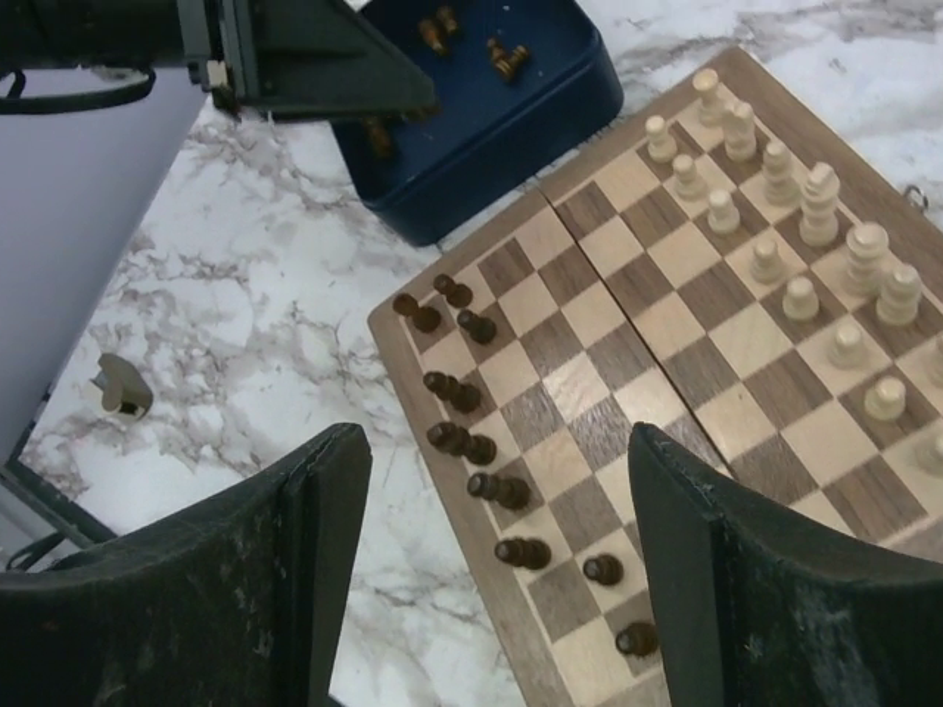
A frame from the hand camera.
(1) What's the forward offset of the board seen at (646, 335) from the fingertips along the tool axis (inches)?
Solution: ~5.8 inches.
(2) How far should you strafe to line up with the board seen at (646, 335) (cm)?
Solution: Right: 7.4 centimeters.
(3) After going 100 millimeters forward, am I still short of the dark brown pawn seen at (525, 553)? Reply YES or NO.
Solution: NO.
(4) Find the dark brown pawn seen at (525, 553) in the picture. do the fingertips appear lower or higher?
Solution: Higher.
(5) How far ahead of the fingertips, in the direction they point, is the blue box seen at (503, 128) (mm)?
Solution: ~280 millimeters.
